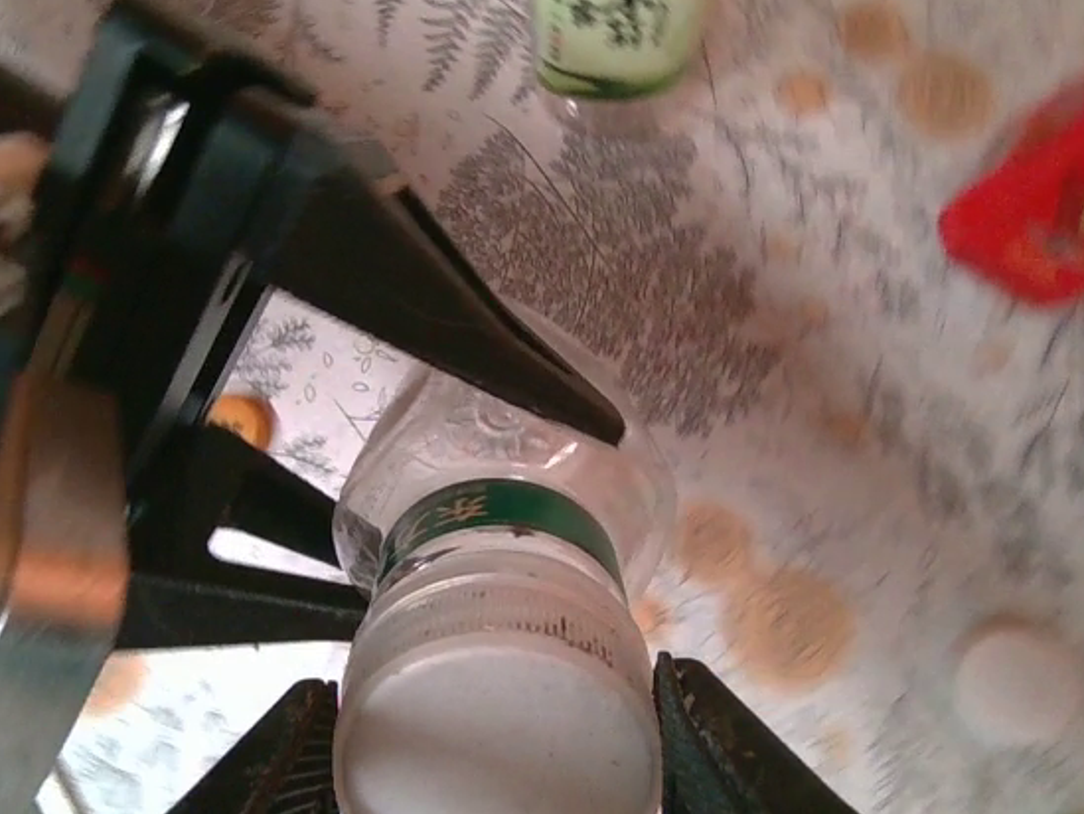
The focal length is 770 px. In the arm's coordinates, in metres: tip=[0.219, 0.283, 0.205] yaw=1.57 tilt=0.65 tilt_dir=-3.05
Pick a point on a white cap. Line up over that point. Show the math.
White cap: at (498, 759)
Where the gripper would land: (492, 707)
Error right in the image ~ 0.001 m
Error up in the image ~ -0.004 m
Image right, in the arm's axes = (cos(yaw), sin(yaw)) = (cos(1.57), sin(1.57)) = (0.001, 1.000)
Image up, in the arm's axes = (-sin(yaw), cos(yaw)) = (-1.000, 0.001)
Move = error right * image right + error up * image up = 0.001 * (0.001, 1.000) + (-0.004) * (-1.000, 0.001) = (0.004, 0.001) m
New position = tip + move = (0.219, 0.283) + (0.004, 0.001) = (0.223, 0.284) m
Length of the move = sqrt(0.004**2 + 0.001**2) = 0.004 m
Already lined up (within 0.02 m)? 0.004 < 0.02, so yes
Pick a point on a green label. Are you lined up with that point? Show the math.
Green label: at (617, 28)
Where the gripper would land: (492, 707)
Error right in the image ~ 0.036 m
Error up in the image ~ 0.189 m
Image right, in the arm's axes = (cos(yaw), sin(yaw)) = (cos(1.57), sin(1.57)) = (0.001, 1.000)
Image up, in the arm's axes = (-sin(yaw), cos(yaw)) = (-1.000, 0.001)
Move = error right * image right + error up * image up = 0.036 * (0.001, 1.000) + 0.189 * (-1.000, 0.001) = (-0.189, 0.036) m
New position = tip + move = (0.219, 0.283) + (-0.189, 0.036) = (0.030, 0.319) m
Length of the move = sqrt((-0.189)**2 + 0.036**2) = 0.192 m
Lined up (within 0.02 m)? 0.192 >= 0.02, so no
